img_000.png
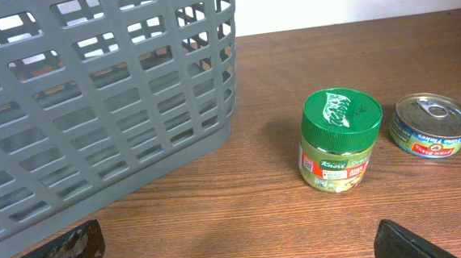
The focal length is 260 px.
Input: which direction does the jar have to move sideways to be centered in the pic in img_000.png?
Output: left
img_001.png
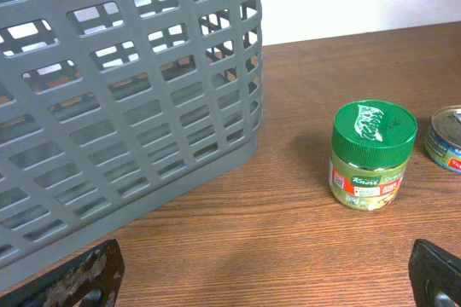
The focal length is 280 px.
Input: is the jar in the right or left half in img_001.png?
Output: right
